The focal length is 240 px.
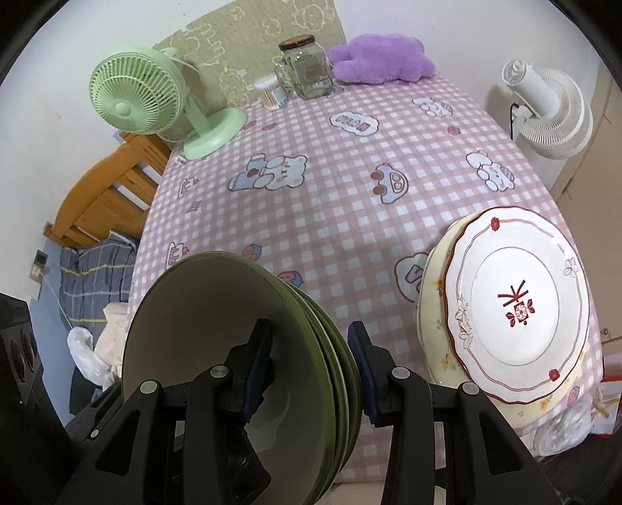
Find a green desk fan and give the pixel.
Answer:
[156,100]

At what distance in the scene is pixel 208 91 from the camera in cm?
43.8

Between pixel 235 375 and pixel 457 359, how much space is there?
0.159 meters

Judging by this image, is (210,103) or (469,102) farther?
(210,103)

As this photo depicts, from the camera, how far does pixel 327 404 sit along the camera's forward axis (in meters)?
0.063

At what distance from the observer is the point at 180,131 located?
52.6 centimetres

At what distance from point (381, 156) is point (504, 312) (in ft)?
0.826

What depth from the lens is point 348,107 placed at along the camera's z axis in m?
0.369

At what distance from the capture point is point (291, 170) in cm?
33.7

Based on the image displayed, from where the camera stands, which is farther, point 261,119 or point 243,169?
point 261,119

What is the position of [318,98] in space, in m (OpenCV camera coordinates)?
(0.020, -0.350, 0.410)

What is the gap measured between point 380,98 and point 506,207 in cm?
33.2

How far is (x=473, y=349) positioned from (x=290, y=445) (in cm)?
14.8

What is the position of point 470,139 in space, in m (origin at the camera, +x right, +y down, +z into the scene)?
(0.251, -0.197, 0.270)

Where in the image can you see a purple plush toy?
(383, 58)

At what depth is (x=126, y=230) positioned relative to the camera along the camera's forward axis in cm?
81.8

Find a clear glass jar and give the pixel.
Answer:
(306, 65)

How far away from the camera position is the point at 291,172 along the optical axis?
335 millimetres

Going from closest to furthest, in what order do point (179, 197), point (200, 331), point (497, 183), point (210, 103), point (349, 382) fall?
point (349, 382)
point (200, 331)
point (497, 183)
point (179, 197)
point (210, 103)

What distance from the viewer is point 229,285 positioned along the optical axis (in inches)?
4.25
